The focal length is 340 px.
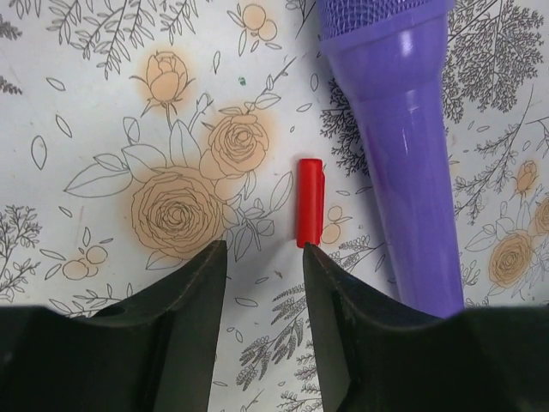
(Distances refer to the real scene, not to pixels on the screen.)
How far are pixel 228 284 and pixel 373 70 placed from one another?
0.369 ft

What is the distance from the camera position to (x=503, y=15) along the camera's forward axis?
17.6 cm

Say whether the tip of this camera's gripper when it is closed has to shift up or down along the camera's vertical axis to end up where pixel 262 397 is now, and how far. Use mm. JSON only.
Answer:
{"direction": "down", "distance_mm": 88}

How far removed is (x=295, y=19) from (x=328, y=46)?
29 millimetres

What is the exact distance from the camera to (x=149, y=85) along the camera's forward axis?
0.434 feet

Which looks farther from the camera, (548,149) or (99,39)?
(548,149)

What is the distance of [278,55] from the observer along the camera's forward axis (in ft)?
0.475

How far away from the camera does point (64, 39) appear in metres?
0.120

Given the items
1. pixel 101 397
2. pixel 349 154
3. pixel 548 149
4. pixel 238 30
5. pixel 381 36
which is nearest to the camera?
pixel 101 397

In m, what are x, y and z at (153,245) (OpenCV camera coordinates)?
(-0.050, 0.016, 0.148)

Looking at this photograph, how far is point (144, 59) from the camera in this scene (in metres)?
0.129

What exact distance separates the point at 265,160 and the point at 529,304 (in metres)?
0.233

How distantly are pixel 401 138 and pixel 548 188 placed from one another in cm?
15.9

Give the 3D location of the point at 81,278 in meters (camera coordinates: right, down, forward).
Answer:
(-0.079, 0.029, 0.142)

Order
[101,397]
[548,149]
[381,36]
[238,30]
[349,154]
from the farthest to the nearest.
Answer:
[548,149]
[349,154]
[238,30]
[381,36]
[101,397]

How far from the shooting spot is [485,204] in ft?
0.675

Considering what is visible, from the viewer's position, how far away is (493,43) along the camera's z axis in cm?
17.9

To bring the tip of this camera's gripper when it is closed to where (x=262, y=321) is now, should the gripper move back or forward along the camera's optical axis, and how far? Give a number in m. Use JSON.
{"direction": "forward", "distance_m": 0.026}

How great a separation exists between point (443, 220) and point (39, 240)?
17.2 cm

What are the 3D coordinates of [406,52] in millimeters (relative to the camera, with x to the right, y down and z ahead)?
(48, -54, 116)

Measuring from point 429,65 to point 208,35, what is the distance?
0.280 ft

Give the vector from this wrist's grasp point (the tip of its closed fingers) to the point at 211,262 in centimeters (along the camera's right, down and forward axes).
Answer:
(-1.9, 0.1, -2.8)

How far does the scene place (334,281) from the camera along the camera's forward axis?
9.9 centimetres

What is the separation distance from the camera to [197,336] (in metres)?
0.098

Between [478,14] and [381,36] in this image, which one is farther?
[478,14]

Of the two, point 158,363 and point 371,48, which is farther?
point 371,48

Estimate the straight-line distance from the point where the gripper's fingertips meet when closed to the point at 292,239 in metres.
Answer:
0.024
